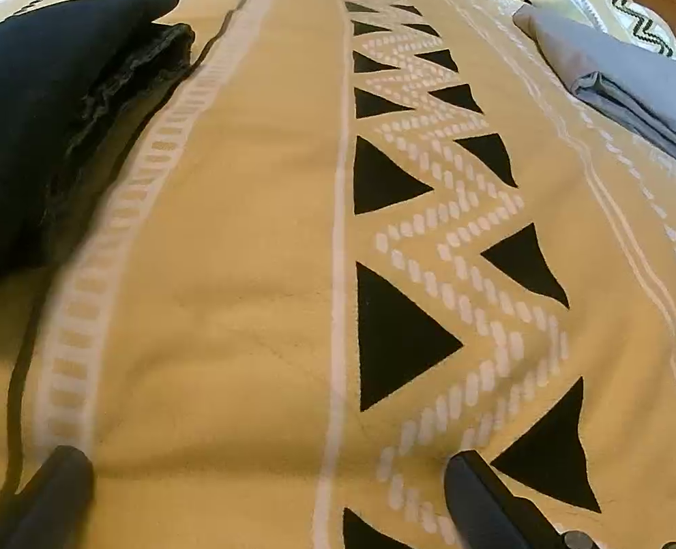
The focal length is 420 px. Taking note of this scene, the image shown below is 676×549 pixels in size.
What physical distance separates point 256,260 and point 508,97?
0.241m

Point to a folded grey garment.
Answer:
(640, 89)

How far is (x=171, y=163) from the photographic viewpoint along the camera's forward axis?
152 millimetres

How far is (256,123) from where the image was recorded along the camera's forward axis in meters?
0.178

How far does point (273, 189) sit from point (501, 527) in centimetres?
12.7

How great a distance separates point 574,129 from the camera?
0.860 feet

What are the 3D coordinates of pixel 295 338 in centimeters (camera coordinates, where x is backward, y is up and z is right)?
(-11.0, -1.7, -1.1)

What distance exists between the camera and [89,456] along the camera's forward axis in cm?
7.9

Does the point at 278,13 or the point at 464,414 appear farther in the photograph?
the point at 278,13

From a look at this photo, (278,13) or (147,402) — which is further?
(278,13)

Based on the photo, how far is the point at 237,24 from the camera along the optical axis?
0.276 meters

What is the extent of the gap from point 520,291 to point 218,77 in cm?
18.5

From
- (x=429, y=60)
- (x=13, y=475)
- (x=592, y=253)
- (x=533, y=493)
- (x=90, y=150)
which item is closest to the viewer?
(x=13, y=475)

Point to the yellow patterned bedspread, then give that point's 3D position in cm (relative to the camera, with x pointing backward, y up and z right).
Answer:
(243, 301), at (-11.5, -0.7, -2.6)

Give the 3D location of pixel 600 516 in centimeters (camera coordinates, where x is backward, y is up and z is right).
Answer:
(-9.1, -6.5, 8.1)

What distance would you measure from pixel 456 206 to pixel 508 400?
0.082 m

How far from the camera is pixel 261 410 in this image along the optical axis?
95mm

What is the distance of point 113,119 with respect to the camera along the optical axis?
0.467ft

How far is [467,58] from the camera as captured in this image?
30.9 centimetres
